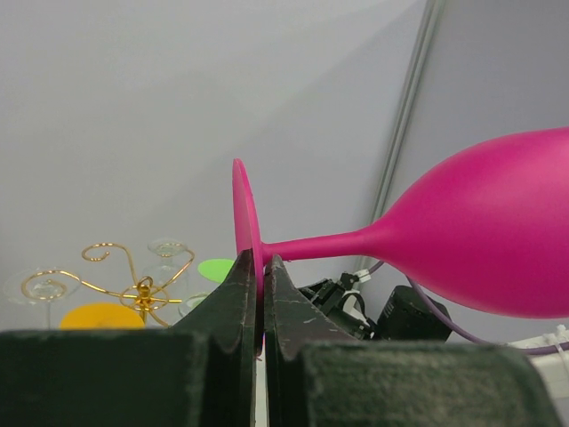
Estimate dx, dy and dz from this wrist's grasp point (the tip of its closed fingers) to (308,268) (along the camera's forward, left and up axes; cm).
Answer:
(96.5, -7.5, -13.8)

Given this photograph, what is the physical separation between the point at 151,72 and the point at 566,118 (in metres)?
0.81

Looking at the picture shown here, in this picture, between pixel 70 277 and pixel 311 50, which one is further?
pixel 311 50

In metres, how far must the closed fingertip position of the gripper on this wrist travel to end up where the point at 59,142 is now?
0.65

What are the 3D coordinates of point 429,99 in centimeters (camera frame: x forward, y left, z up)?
(103.6, -38.2, 30.2)

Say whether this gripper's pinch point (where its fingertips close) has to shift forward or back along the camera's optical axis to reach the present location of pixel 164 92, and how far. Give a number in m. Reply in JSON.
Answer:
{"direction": "forward", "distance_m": 0.574}

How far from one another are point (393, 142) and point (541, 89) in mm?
370

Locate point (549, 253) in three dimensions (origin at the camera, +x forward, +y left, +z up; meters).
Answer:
(0.134, -0.089, -0.014)

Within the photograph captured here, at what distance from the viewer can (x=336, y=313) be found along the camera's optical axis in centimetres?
48.7

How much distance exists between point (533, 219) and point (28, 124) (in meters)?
0.72

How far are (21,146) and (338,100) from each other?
0.69 m

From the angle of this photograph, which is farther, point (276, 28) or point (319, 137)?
point (319, 137)

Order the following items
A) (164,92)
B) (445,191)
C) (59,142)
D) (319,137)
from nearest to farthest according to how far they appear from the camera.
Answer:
1. (445,191)
2. (59,142)
3. (164,92)
4. (319,137)

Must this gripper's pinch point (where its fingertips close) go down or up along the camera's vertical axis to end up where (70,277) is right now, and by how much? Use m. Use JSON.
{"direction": "down", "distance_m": 0.107}

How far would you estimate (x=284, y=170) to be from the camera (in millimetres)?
952

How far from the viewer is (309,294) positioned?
19.70 inches

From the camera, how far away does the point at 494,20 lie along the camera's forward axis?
0.89 meters

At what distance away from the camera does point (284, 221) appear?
3.324ft

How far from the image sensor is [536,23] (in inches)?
32.39

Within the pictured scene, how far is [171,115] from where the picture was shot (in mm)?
746

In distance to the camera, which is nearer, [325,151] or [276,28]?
[276,28]

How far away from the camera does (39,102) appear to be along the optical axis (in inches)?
24.22

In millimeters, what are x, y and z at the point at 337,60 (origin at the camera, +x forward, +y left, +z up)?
(920, -124, 364)

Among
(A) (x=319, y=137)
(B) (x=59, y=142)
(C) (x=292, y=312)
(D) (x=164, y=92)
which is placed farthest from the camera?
(A) (x=319, y=137)

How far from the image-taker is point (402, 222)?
15.2 cm

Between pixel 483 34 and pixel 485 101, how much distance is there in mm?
157

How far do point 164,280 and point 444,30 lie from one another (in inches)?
36.25
